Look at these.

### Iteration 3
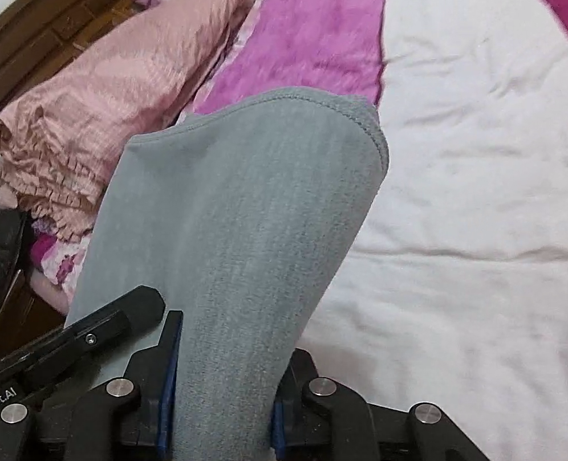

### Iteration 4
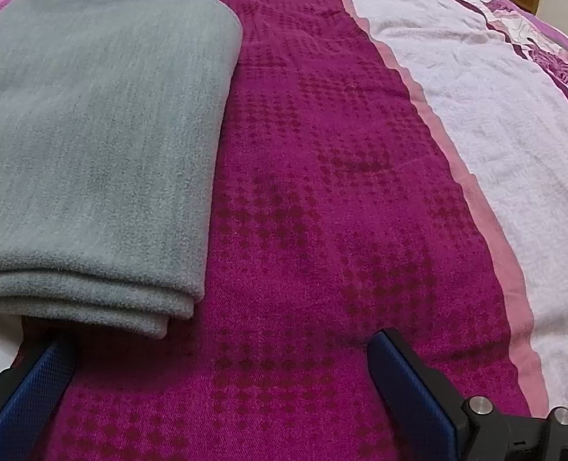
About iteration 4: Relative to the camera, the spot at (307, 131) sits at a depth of 15 cm.
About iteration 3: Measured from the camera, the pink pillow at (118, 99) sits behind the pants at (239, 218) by 51 cm.
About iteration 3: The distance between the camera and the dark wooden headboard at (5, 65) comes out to 82 cm.
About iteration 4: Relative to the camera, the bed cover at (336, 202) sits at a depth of 13 cm.
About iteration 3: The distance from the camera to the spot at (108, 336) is 14 cm.
